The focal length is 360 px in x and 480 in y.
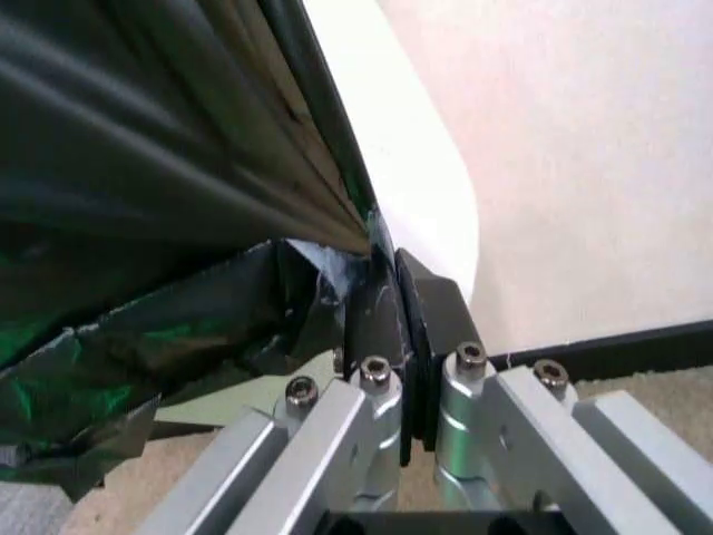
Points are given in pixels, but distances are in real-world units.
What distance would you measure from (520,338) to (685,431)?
0.621ft

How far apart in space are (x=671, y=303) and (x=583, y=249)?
0.13 m

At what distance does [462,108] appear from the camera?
384 mm

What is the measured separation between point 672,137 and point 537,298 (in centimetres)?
18.5

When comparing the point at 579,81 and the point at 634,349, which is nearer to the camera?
the point at 579,81

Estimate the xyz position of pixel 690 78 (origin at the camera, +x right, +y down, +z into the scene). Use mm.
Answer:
(322, -136, 340)

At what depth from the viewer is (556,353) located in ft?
1.58

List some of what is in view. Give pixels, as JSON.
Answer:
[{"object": "trash bin", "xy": [414, 166]}]

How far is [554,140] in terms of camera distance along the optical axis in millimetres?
382

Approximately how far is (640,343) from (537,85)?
29.4 centimetres

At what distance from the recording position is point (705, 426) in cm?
41.1

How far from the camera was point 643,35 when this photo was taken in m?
0.33

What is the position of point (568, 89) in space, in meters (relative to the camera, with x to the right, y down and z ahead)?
(0.218, -0.136, 0.360)

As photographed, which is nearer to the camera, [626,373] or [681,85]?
[681,85]

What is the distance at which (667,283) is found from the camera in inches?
16.81

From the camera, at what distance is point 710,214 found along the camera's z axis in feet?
1.27

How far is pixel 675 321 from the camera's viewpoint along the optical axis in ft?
1.46
